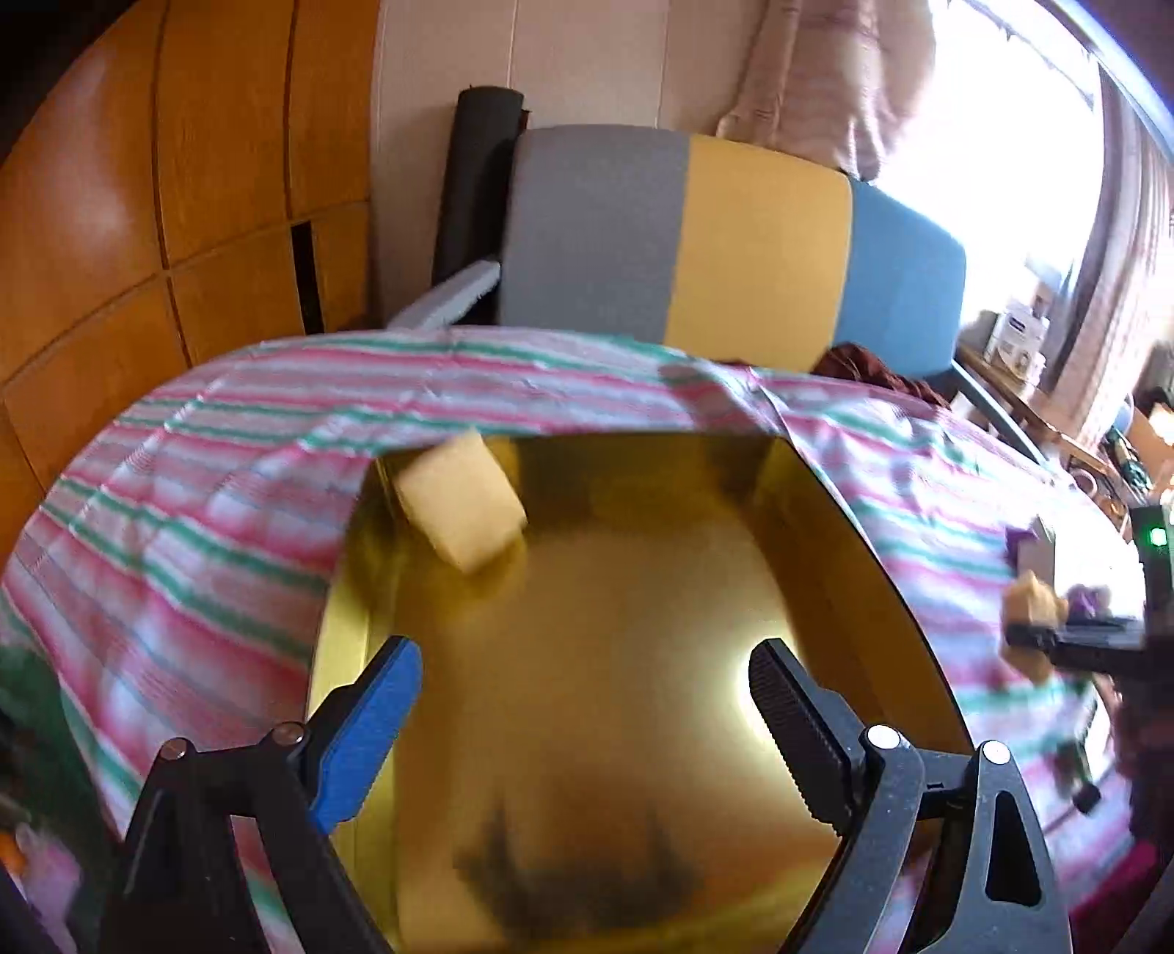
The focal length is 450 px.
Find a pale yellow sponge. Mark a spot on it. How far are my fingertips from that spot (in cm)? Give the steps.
Where the fingertips would meet: at (582, 631), depth ~ 13.1 cm
Pale yellow sponge: at (463, 506), depth ~ 21.4 cm
Ahead = object depth - fingertip depth = 21.4 - 13.1 = 8.3 cm
Right of the fingertips ~ -5.8 cm
Down from the fingertips ~ -3.8 cm
Total distance = sqrt(ahead**2 + right**2 + down**2) = sqrt(8.3**2 + (-5.8)**2 + (-3.8)**2) = 10.8 cm
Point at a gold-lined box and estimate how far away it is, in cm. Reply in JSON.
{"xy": [866, 558], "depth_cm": 21.4}
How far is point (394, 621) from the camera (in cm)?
22.4
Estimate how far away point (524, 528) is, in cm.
28.0
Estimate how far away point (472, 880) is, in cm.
13.5
